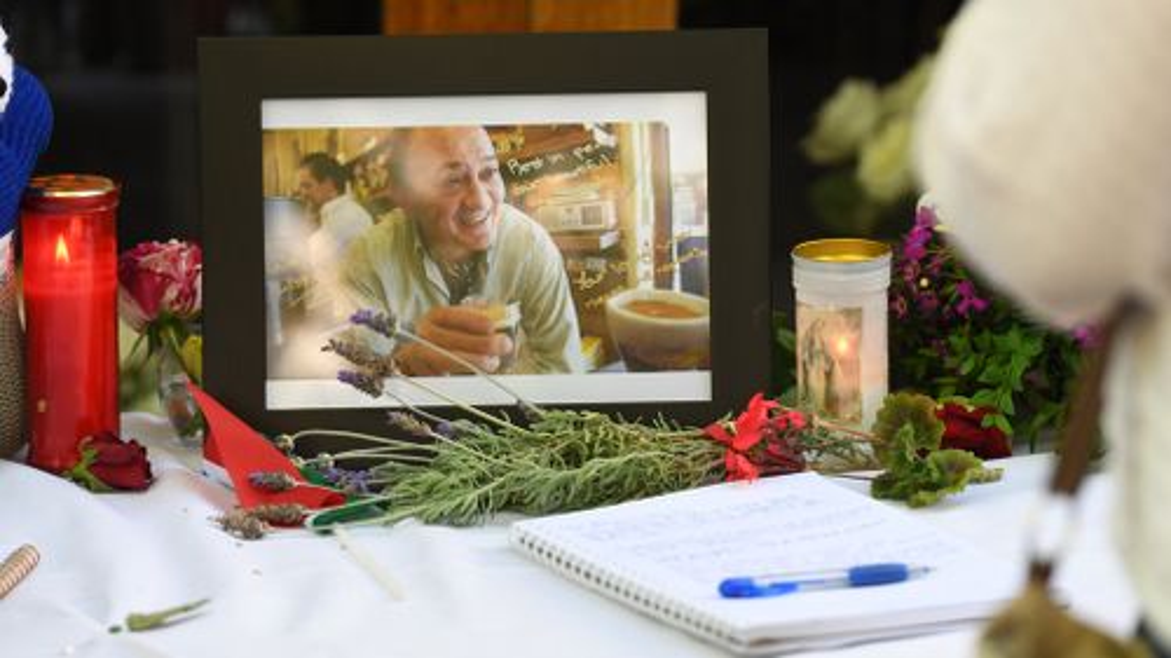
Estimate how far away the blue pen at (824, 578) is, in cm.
256.5
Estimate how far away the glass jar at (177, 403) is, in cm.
296.4
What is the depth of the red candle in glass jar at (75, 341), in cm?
288.3
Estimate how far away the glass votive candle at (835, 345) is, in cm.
288.5
